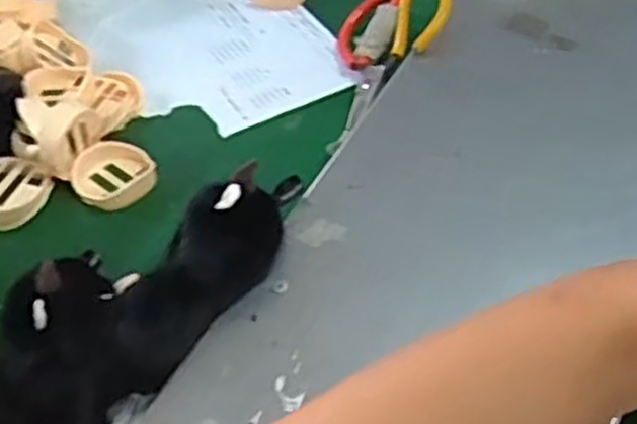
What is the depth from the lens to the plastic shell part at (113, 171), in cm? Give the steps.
Edge pixels: (69, 175), (158, 175)
True size across the view: about 6.7 cm
Size in pixels = 158 - 69 = 89 px
Focal length: about 780 px
Distance from the camera = focal length * true size / size in pixels = 780 * 6.7 / 89 = 58.7 cm
